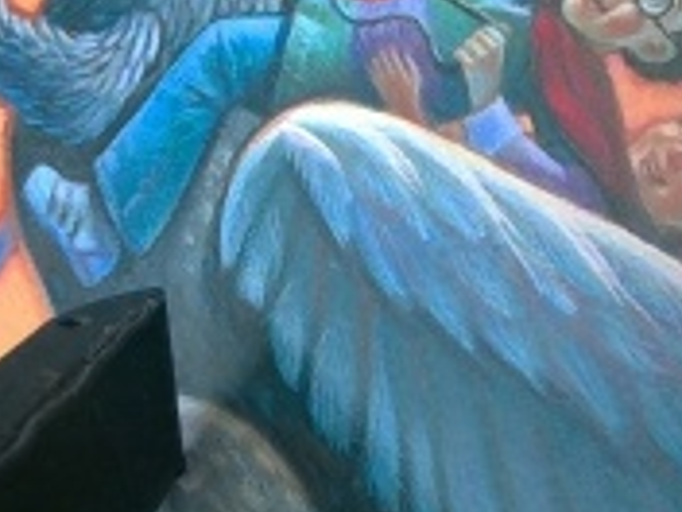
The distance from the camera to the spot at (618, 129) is 8.6 cm.
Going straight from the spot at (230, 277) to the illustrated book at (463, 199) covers 3.0 cm.
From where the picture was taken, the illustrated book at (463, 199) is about 9.3 cm away.
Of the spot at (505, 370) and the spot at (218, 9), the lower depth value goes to the spot at (505, 370).
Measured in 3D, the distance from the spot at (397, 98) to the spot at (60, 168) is 5.6 cm.
